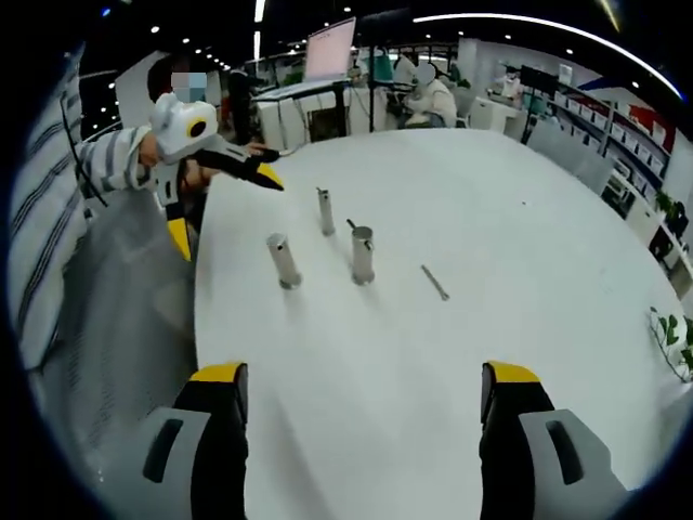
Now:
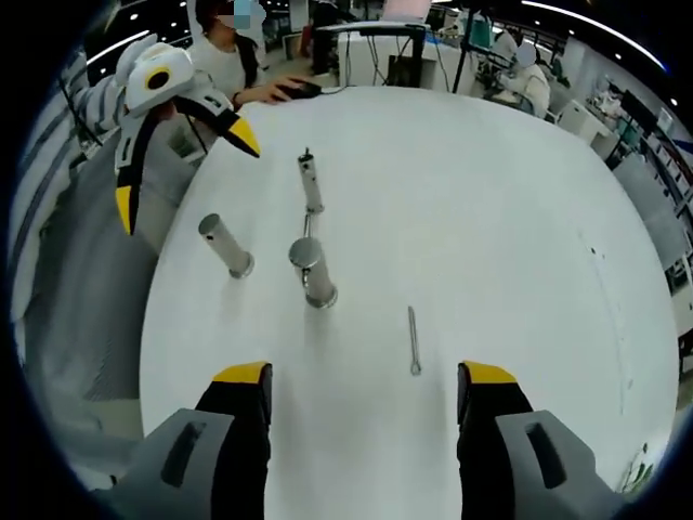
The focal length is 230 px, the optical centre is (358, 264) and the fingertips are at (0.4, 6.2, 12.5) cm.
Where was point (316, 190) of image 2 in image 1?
[330, 216]
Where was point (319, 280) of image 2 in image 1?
[365, 261]
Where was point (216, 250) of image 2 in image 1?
[276, 263]
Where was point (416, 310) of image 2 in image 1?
[428, 267]
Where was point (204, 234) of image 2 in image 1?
[273, 245]
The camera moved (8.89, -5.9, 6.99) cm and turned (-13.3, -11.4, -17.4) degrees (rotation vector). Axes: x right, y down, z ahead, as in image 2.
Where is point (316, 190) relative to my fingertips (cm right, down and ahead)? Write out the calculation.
Match in image 1: (330, 216)
Lens distortion: small
With the camera's turn undone = (330, 216) rotated by (13.3, 11.4, 17.4) degrees = (401, 157)
Disparity in x = 401 - 316 = 85 px
Pixels from centre = 401 - 358 = 43 px
Depth = (focal length * move right - pixels from centre * move ahead) / disparity = (230 * 8.89 - 43 * 6.99) / 85 = (2044.7 - 300.57) / 85 = 1744.13 / 85 = 20.5 cm
Right of the camera ≈ -3.9 cm
Down from the camera ≈ -7.0 cm
Offset = (right, down, depth) - fingertips = (-3.9, -7.0, 20.5) - (0.4, 6.2, 12.5) = (-4.3, -13.2, 8.0) cm
Between the fingers? no
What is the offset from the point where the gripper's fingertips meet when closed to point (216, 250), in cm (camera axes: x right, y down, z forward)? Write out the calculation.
Match in image 1: (276, 263)
Lens distortion: too large to triangulate
Estimated depth ≈ 15.1 cm
Right of the camera ≈ -10.8 cm
Down from the camera ≈ -1.0 cm
Offset = (right, down, depth) - fingertips = (-10.8, -1.0, 15.1) - (0.4, 6.2, 12.5) = (-11.2, -7.2, 2.6) cm
Between the fingers? no
